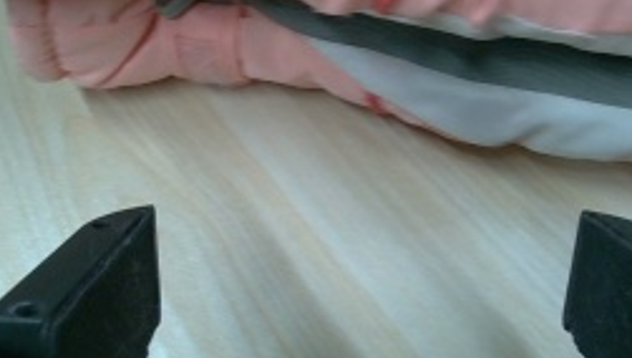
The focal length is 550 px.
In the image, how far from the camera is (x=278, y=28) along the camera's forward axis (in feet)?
0.479

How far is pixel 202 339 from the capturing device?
0.130 metres

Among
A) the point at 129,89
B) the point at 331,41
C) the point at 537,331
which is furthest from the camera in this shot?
the point at 129,89

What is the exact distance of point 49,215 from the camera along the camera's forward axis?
15.2 centimetres

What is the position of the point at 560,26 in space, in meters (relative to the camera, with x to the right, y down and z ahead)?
(0.049, -0.031, 0.112)

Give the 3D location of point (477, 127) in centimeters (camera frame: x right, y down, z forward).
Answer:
(3.9, -1.3, 13.5)

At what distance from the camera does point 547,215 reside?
13.1cm

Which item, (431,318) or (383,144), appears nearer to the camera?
(431,318)

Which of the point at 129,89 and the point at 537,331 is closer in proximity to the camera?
the point at 537,331

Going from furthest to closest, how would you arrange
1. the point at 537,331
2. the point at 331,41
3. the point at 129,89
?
the point at 129,89
the point at 331,41
the point at 537,331

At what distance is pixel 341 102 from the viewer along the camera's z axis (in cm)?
15.5

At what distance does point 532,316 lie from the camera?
0.121 meters

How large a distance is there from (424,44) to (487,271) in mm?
57

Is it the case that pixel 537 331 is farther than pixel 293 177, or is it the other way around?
pixel 293 177

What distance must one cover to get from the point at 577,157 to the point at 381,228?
0.164 ft

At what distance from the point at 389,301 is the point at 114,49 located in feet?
0.335

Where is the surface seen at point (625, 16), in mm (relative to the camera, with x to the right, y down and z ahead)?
(61, -32, 109)

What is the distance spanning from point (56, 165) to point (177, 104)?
0.040 metres

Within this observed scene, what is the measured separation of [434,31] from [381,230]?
0.167ft

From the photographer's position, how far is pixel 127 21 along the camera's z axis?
0.495 feet

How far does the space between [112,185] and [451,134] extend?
0.094m

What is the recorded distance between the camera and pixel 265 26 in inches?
5.80

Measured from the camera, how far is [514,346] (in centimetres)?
11.9
